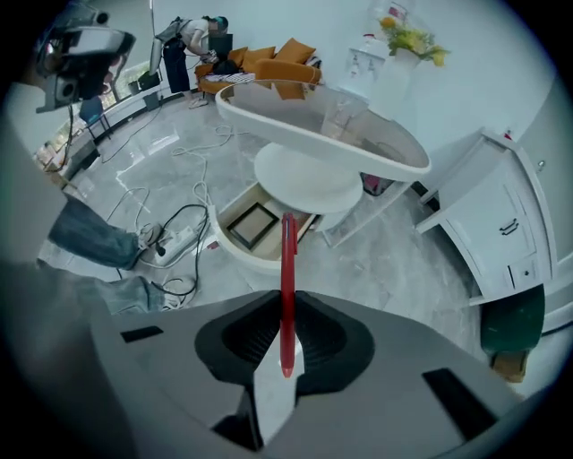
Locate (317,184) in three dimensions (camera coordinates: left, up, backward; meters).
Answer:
(-0.105, 0.142, -0.466)

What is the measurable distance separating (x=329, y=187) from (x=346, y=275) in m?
0.358

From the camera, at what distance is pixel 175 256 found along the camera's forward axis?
1.455 ft

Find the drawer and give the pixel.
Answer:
(241,258)

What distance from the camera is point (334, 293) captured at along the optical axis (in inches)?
18.68

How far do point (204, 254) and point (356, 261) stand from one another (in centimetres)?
63.3

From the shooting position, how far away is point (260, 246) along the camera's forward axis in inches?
17.10

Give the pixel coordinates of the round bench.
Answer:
(394,160)

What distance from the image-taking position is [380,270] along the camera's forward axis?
1.782 feet

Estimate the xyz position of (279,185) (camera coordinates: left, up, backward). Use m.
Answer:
(0.026, 0.127, -0.431)

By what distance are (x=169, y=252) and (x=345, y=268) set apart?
2.299 ft

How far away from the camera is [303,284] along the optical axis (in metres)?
0.478

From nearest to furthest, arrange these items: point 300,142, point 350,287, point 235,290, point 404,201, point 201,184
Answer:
point 300,142, point 235,290, point 350,287, point 201,184, point 404,201

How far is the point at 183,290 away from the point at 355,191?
2.315ft

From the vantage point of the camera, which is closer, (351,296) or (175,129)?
(351,296)

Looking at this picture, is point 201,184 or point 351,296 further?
point 201,184

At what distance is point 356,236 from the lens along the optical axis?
0.612 m

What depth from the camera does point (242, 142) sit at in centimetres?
86.1

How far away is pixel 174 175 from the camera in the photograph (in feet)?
2.095
